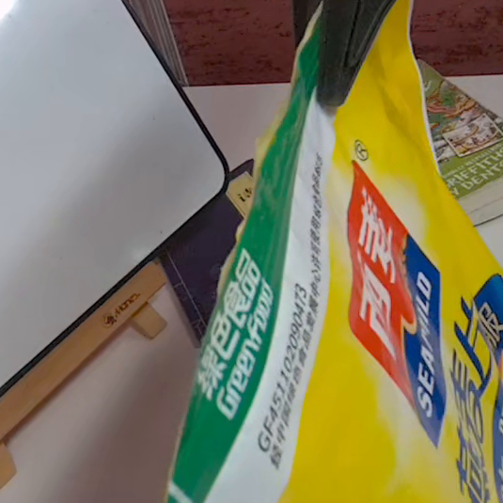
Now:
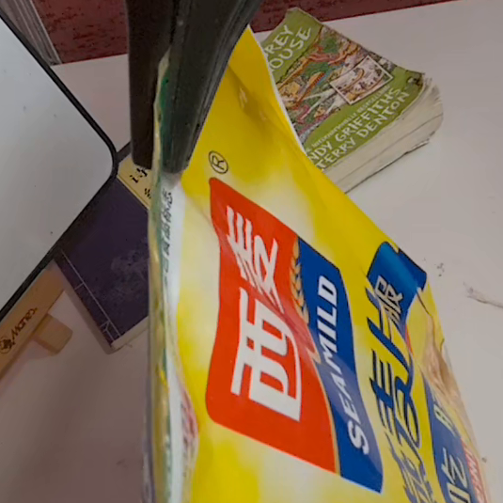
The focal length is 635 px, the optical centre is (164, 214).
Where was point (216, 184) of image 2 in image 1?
moved
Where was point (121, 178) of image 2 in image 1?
[229, 195]
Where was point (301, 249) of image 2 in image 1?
moved
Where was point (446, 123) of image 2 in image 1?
out of view
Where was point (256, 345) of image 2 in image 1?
moved
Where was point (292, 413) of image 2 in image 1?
moved
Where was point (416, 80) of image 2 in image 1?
out of view
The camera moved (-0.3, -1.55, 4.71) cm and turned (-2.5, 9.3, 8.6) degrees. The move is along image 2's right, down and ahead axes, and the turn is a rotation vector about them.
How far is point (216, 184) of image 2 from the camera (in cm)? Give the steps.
Same point in image 1: it moved, so can't triangulate
Estimated depth ≈ 18.3 cm
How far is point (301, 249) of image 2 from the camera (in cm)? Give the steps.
Same point in image 1: it moved, so can't triangulate
Estimated depth ≈ 20.2 cm
